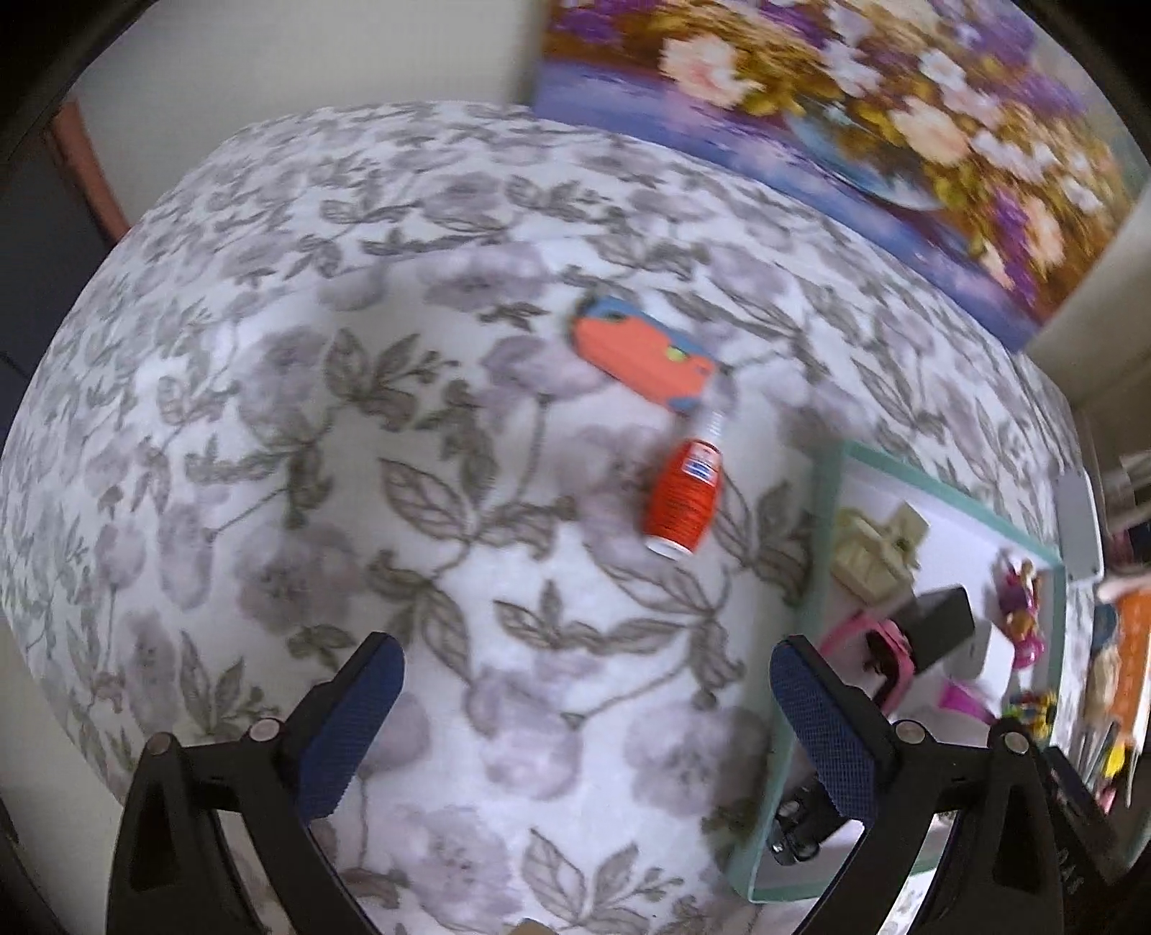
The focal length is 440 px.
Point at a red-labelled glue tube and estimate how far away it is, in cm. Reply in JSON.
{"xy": [685, 495], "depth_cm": 18.9}
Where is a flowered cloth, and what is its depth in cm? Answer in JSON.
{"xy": [314, 413], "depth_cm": 20.0}
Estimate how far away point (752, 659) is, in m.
0.19
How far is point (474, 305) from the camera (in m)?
0.23
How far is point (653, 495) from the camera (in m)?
0.20
